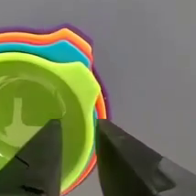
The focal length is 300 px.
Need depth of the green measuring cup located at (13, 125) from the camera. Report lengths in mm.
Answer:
It's about 131 mm away.
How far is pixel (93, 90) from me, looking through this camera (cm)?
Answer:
It's about 11.4 cm away.
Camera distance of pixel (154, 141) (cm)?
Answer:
18.6 cm or so.
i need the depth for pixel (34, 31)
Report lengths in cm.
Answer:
That's 16.9 cm.
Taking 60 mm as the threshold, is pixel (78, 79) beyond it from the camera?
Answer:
yes
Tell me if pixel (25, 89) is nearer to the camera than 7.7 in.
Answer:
yes
